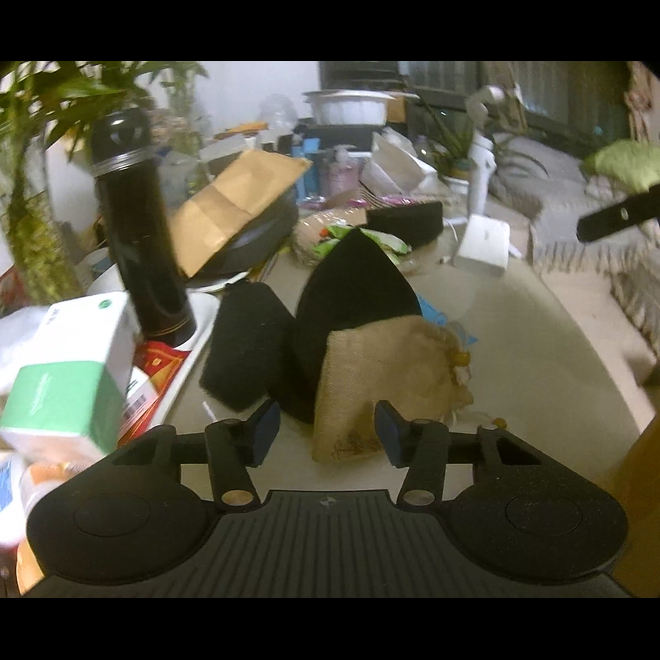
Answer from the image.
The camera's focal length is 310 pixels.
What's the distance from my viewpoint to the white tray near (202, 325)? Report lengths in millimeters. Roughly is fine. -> about 309 mm
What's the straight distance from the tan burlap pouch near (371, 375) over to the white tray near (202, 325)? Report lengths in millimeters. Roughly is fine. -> about 210 mm
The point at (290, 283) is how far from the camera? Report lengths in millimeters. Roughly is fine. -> about 386 mm
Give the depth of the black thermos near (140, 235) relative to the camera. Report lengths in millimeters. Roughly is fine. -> about 229 mm
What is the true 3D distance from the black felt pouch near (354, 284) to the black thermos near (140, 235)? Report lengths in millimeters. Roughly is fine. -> about 201 mm
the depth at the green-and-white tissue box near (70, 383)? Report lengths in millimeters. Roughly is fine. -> about 143 mm
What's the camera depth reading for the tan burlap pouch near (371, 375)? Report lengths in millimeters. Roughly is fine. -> about 176 mm
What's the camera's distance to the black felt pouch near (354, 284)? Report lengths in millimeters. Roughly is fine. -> about 185 mm
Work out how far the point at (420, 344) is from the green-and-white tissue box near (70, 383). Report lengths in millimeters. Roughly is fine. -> about 239 mm
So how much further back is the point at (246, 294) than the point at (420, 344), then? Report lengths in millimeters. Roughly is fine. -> about 67 mm
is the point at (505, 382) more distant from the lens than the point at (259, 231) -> nope
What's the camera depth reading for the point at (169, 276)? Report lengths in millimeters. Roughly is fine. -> about 271 mm
